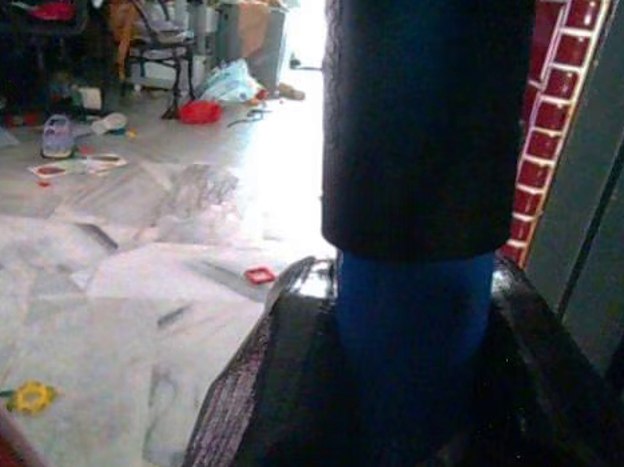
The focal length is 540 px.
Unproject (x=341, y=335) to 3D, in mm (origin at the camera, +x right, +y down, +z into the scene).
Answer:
(4, 13, 69)

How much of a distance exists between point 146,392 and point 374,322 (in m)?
1.186

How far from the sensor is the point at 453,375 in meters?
0.067

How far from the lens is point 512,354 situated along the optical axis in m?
0.064

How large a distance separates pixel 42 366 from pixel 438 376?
4.269 ft

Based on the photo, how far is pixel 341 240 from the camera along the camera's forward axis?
6.4 centimetres

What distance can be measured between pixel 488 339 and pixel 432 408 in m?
0.012

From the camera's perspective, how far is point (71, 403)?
43.57 inches

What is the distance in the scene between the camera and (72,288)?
145.1cm

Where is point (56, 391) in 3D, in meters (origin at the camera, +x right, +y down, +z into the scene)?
(-0.516, 0.322, 1.132)

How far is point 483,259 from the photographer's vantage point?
6.2 cm

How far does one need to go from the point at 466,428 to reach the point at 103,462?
1072 mm

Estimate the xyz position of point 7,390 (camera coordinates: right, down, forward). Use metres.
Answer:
(-0.609, 0.316, 1.125)

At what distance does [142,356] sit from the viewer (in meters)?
1.245

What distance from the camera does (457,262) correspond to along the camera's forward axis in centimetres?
6.0

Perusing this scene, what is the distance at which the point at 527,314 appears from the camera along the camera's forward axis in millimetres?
69
